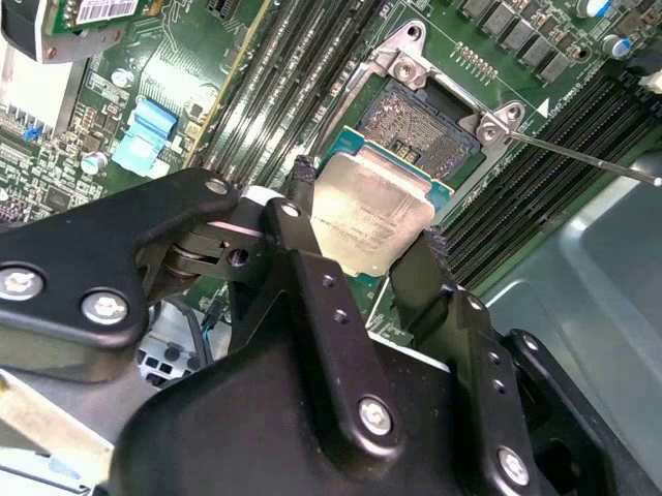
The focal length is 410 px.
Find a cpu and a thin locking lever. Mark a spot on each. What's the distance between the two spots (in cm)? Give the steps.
Cpu: at (371, 216), depth ~ 14.5 cm
Thin locking lever: at (581, 157), depth ~ 13.8 cm
Gap in the image plane ~ 7.3 cm
Depth gap = 14.5 - 13.8 = 0.7 cm
Straight-line distance = sqrt(gap in the image plane**2 + depth gap**2) = sqrt(7.3**2 + 0.7**2) = 7.3 cm
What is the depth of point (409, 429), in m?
0.071
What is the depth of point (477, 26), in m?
0.159
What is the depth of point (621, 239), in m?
0.180
